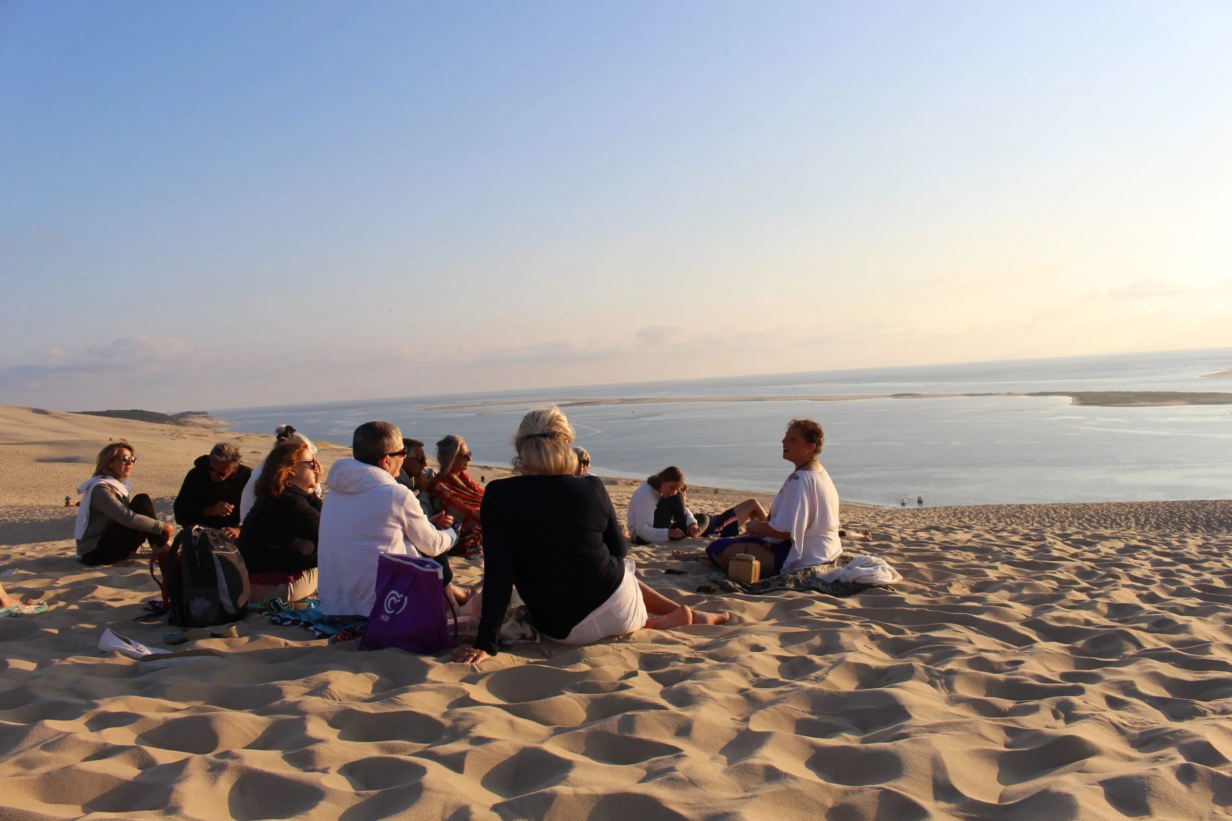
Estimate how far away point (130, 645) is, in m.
3.769
